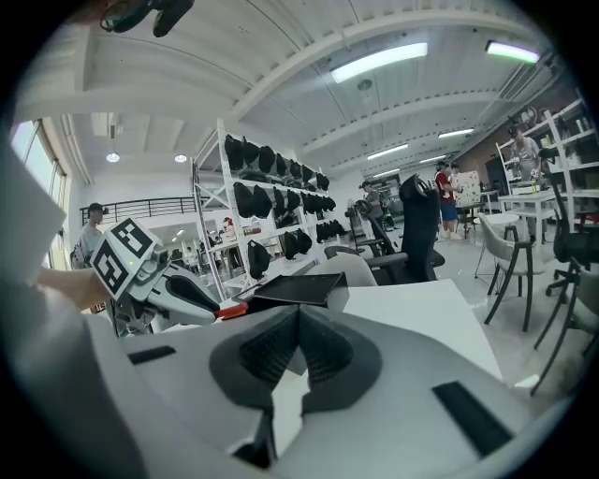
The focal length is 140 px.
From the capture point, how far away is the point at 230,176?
34.30 inches

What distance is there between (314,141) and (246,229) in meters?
2.885

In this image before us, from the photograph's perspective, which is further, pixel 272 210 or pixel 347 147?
pixel 347 147

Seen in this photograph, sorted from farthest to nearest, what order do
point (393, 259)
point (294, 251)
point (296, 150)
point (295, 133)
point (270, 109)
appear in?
1. point (296, 150)
2. point (295, 133)
3. point (270, 109)
4. point (294, 251)
5. point (393, 259)

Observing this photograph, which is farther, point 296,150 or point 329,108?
point 296,150

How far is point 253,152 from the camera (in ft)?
3.257

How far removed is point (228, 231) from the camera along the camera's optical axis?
0.896m

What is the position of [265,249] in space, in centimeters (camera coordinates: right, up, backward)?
(-22.9, -8.0, -93.3)

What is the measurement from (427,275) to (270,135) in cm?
281.7

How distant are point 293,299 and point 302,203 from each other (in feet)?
4.432

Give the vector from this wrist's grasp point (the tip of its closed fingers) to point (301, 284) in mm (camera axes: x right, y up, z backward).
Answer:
(14, -81, -279)

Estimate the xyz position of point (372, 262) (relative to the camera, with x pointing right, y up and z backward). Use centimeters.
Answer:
(36.4, -12.3, -64.6)

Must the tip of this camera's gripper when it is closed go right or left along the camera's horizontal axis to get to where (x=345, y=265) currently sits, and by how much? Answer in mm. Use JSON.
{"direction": "right", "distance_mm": 241}

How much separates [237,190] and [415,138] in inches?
195.53

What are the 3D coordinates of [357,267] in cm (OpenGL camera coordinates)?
(28.2, -14.2, -64.1)

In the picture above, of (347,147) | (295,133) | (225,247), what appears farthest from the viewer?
(347,147)

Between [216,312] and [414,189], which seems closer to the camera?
[216,312]

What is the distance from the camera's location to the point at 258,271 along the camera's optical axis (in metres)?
0.878

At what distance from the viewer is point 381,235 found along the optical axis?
3.780 feet

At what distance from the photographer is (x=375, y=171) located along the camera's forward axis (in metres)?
4.219

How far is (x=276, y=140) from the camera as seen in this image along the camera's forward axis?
2281 millimetres

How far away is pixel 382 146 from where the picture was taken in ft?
11.067

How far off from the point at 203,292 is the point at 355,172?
5054mm

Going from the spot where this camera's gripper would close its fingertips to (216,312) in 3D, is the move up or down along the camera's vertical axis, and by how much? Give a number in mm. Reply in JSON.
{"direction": "down", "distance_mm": 62}

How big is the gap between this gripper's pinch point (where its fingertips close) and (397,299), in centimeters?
32.0

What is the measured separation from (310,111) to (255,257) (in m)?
2.481

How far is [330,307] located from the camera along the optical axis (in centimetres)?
27.0
